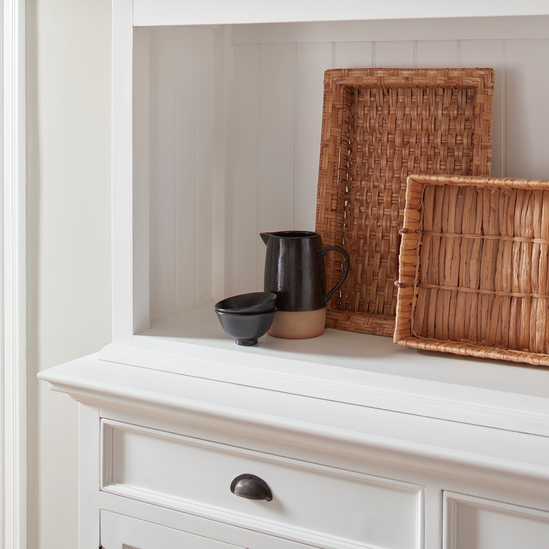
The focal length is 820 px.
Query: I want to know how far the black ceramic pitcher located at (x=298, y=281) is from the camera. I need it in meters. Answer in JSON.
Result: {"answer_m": 1.579}
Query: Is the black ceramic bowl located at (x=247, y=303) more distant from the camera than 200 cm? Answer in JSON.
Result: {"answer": false}
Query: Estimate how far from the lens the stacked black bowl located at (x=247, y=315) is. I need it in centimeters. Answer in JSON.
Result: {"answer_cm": 150.7}
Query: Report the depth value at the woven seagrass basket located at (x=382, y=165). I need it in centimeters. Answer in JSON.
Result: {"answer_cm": 166.1}
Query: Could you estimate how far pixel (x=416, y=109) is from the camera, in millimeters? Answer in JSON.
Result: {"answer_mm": 1624}
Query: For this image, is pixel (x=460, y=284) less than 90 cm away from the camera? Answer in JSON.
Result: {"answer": false}
